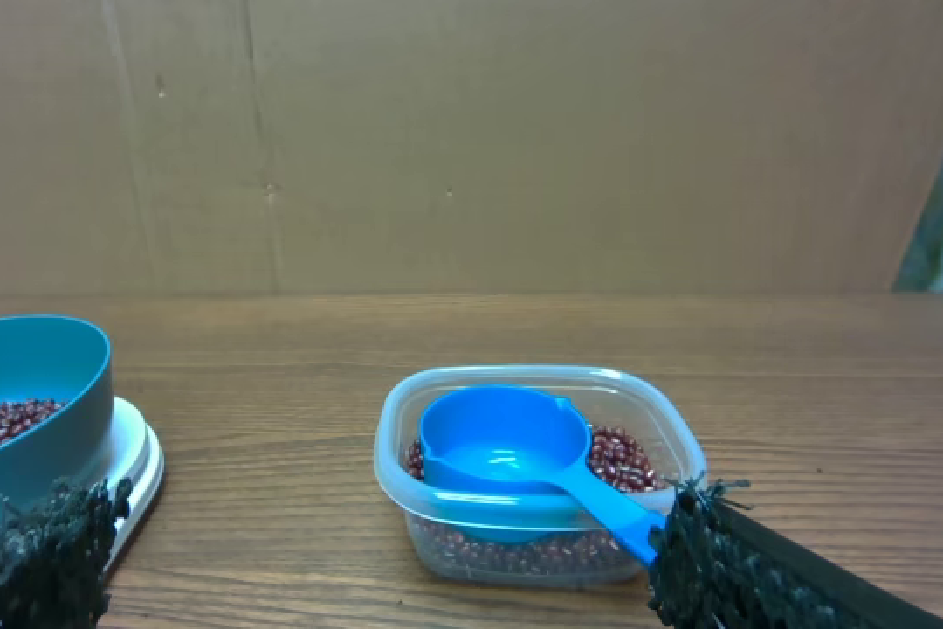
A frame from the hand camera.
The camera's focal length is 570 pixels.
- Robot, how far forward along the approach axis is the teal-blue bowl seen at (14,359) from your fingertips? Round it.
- Roughly 0.25 m
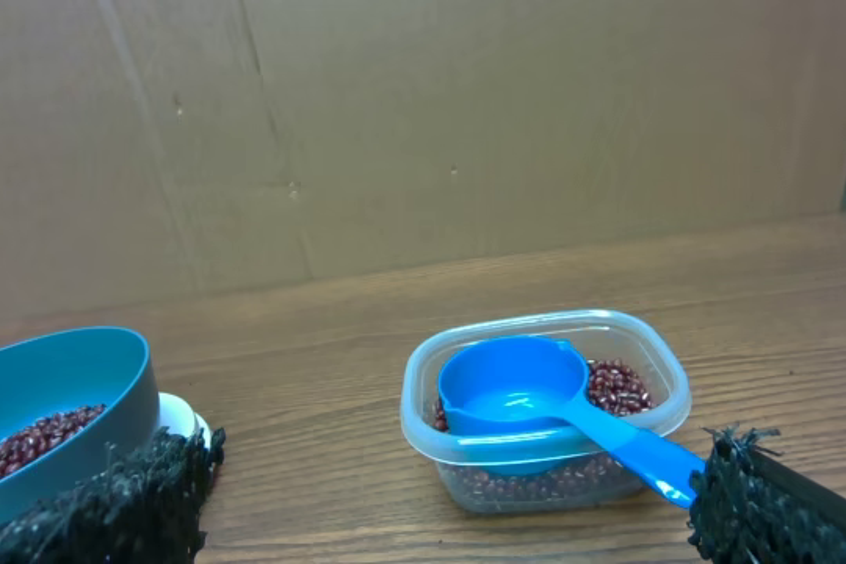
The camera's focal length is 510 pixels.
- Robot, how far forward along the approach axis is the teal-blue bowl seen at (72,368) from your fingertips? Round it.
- Roughly 0.23 m
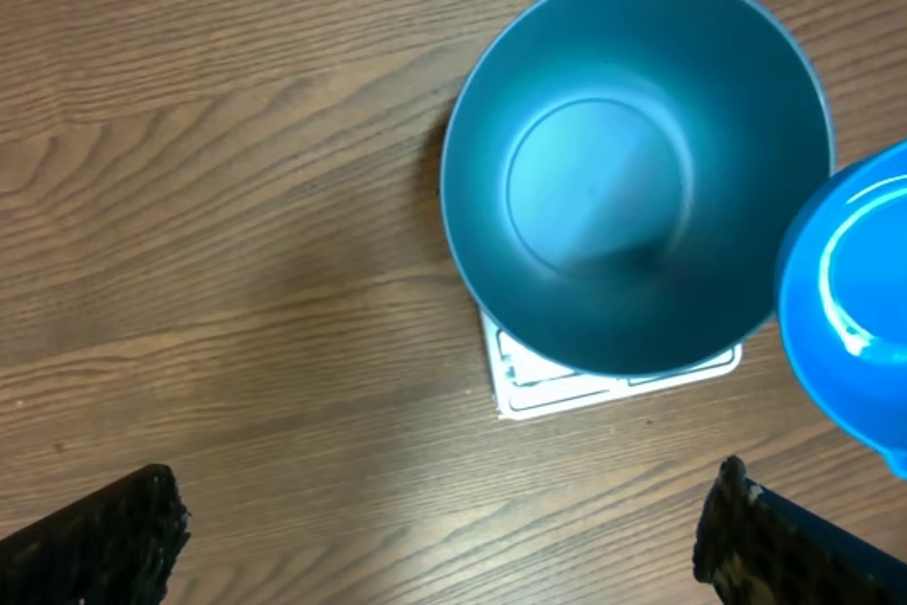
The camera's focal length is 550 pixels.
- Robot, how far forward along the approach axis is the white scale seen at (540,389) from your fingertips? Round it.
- Roughly 0.20 m
